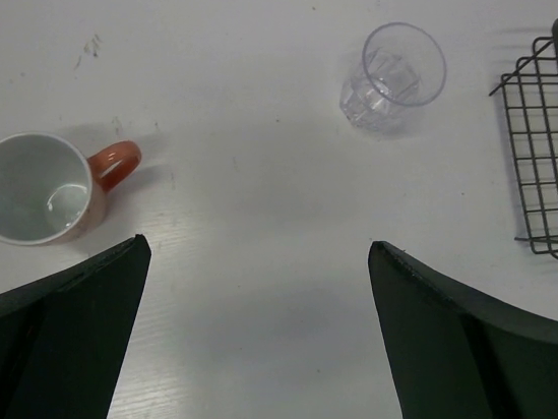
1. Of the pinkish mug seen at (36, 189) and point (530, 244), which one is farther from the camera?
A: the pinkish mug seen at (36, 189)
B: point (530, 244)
B
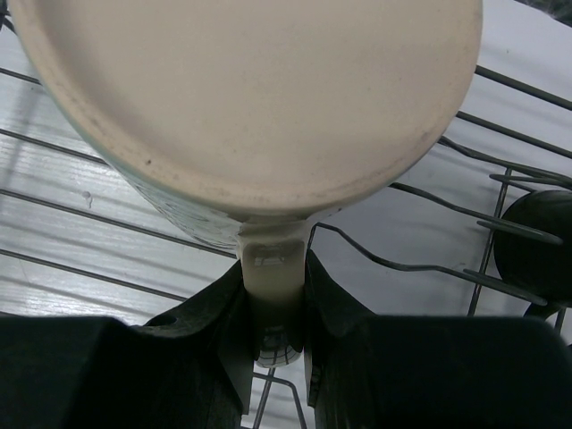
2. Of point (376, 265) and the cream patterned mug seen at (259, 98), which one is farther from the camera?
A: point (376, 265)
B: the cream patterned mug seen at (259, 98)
A
